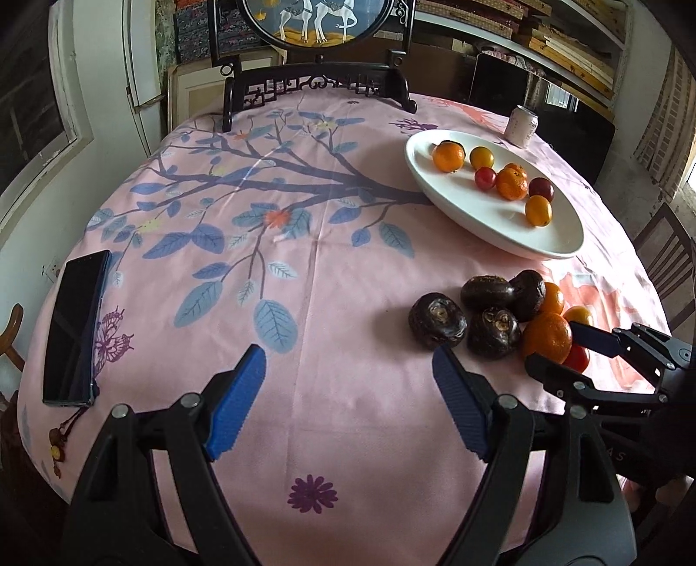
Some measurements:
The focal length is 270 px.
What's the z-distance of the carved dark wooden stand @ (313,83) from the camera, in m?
about 0.438 m
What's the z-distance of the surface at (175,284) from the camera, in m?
about 0.189 m
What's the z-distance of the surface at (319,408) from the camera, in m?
about 0.146 m
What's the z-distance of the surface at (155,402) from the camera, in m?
about 0.130 m
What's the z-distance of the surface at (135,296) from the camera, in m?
about 0.177 m
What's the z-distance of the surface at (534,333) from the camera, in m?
about 0.157 m
